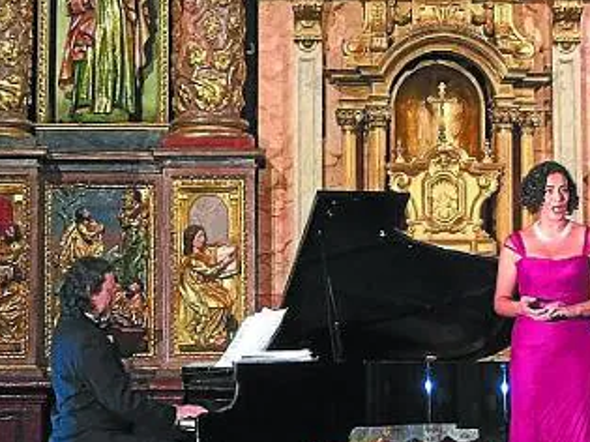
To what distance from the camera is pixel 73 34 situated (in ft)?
42.7

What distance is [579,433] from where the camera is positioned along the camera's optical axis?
8.14 meters

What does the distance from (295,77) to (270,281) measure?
1547 millimetres

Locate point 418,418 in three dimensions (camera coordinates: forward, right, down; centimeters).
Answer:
(895, 63, 100)

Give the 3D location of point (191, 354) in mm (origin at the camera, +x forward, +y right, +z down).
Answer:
(12502, -732, 952)

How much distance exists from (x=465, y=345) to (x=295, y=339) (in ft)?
3.24

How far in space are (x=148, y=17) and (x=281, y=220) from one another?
1.81m

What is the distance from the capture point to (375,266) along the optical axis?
30.4ft

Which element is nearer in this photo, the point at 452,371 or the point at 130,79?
the point at 452,371

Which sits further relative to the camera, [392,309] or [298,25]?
[298,25]

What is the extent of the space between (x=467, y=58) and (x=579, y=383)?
5497 mm

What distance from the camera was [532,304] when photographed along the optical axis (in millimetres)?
8130

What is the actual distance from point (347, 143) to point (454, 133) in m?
0.81

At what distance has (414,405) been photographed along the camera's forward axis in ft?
29.4

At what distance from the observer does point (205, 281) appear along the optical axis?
12551mm

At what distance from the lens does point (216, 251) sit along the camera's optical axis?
12587 millimetres

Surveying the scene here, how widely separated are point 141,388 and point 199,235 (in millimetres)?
1173

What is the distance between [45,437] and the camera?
483 inches

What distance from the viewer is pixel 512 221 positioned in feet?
43.2

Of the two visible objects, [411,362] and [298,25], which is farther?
[298,25]

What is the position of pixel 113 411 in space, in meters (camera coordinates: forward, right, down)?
(8.35, -0.86, 0.91)
